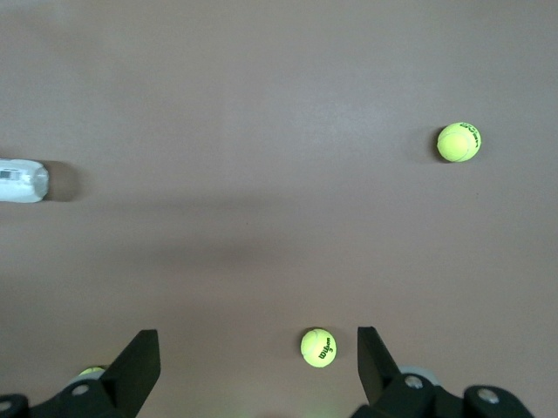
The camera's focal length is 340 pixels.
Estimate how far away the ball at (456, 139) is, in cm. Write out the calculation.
True span ≈ 6.5 cm
Endpoints: (445, 128), (472, 156)
Span in pixels = √((472 - 445)² + (156 - 128)²) = 39 px
Distance = focal length · true span / span in pixels = 340 · 6.5 / 39 = 56.7 cm
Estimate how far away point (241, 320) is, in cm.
67.9
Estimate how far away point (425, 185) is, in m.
0.620
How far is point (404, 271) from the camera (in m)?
0.651
